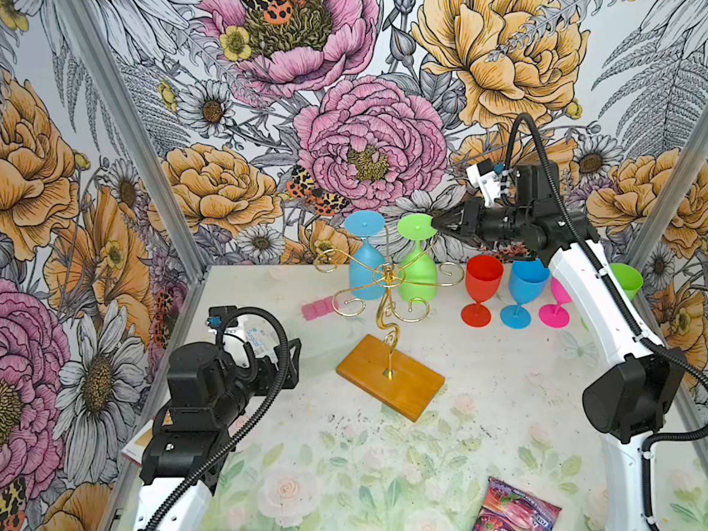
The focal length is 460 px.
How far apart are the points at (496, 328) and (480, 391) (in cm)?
18.9
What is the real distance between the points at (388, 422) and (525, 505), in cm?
30.6
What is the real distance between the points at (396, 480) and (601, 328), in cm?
49.2
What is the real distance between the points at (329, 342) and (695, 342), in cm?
84.3
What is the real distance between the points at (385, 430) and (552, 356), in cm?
42.8
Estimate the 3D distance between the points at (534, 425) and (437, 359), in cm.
25.6
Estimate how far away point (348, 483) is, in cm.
87.4
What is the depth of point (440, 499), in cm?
85.6
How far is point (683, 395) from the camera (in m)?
1.06
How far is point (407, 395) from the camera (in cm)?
98.0
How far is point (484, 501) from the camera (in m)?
0.84
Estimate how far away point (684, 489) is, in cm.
86.7
